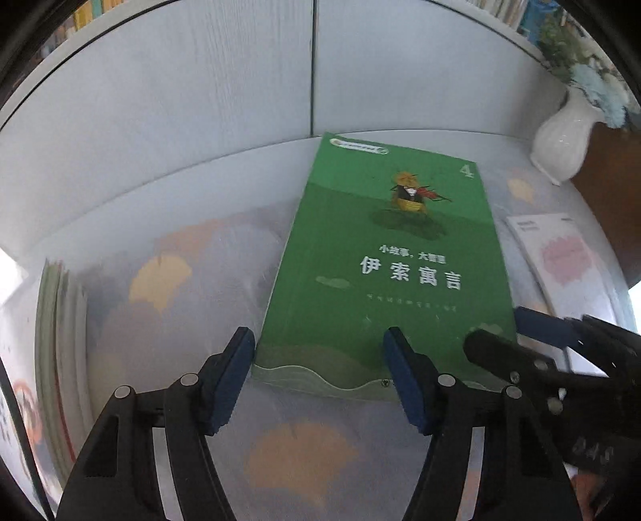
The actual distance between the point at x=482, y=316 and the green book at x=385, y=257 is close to 6.8 centimetres.
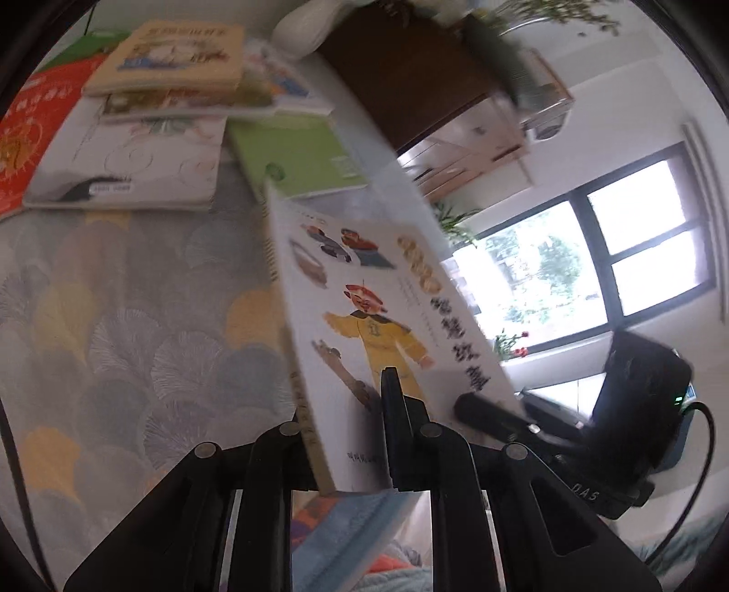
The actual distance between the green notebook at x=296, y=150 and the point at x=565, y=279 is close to 173.0 centimetres.
